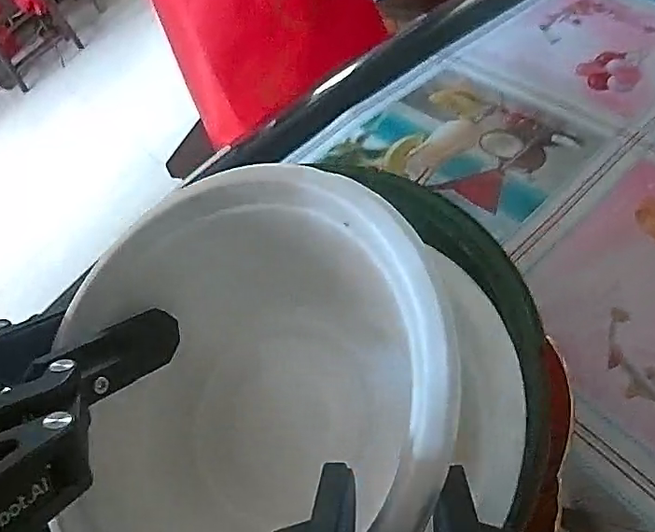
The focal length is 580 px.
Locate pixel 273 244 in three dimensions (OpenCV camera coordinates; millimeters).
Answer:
(-15, -6, 165)

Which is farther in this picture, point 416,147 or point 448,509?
point 416,147

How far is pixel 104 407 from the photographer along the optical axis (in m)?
0.170

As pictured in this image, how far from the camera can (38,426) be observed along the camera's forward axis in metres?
0.116

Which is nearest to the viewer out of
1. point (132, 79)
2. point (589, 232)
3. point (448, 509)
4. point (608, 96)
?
point (448, 509)

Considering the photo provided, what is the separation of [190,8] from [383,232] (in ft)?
1.709

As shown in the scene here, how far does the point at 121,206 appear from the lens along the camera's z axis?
1.654 m

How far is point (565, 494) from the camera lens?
0.584ft

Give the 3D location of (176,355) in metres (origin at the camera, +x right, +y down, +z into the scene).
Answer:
(-0.049, 0.028, 0.179)

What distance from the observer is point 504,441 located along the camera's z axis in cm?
12.2

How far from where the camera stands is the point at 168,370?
0.178 metres

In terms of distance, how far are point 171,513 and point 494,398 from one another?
10.5 cm

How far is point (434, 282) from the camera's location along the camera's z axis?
12.6 centimetres

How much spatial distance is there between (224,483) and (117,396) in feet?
0.144

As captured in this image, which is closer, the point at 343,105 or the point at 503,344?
the point at 503,344

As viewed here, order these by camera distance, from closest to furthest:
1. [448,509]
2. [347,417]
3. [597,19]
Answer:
1. [448,509]
2. [347,417]
3. [597,19]

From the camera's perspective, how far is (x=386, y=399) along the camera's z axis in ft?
0.502

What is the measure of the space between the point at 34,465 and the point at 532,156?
0.859 ft

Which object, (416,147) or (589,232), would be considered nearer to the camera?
(589,232)

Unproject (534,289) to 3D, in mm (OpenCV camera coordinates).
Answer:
(87, 9, 233)

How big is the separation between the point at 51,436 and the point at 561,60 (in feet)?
1.116

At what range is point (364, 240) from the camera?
0.465 feet

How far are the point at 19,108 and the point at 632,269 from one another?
3000 mm
